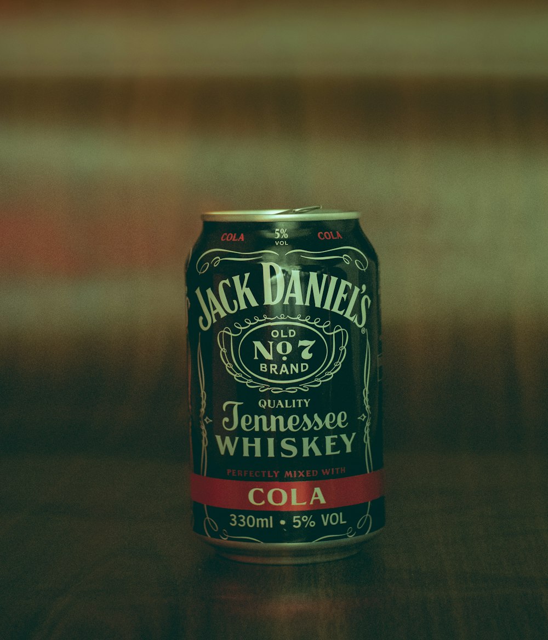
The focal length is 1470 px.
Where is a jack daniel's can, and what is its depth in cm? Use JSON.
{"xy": [284, 386], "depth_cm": 48.6}
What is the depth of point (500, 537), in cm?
51.6
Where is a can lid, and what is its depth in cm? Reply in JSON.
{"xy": [280, 215], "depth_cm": 49.1}
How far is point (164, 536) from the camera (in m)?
0.52
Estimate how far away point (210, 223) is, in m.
0.51
